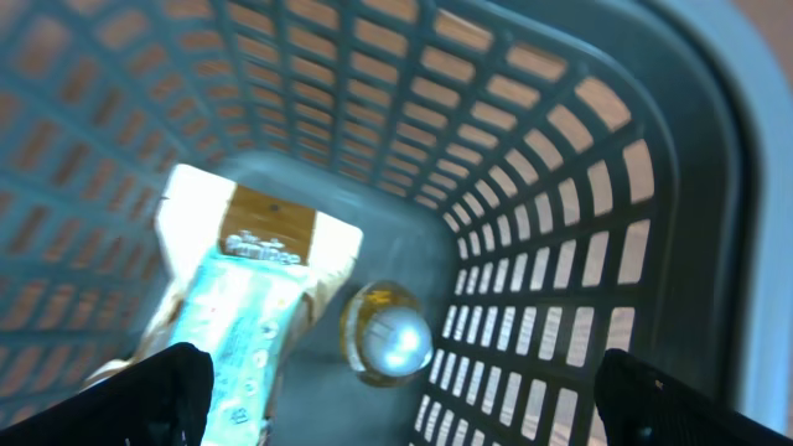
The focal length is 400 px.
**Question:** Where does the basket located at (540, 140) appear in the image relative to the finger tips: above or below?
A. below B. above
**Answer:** B. above

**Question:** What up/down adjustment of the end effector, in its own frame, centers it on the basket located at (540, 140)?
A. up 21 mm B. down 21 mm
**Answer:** A. up 21 mm

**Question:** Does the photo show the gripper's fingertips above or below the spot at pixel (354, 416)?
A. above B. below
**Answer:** A. above

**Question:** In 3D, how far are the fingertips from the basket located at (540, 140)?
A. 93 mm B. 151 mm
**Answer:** B. 151 mm

